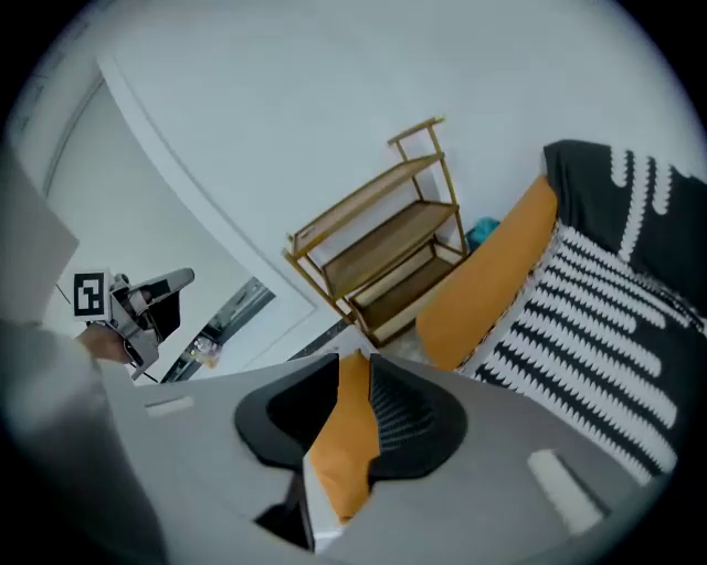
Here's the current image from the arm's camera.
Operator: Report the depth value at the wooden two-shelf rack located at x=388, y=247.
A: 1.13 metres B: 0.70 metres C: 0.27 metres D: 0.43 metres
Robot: B
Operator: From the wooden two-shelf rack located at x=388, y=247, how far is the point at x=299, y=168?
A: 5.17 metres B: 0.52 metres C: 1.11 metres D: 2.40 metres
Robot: B
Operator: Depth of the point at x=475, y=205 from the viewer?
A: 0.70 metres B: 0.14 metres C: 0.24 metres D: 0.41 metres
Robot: A
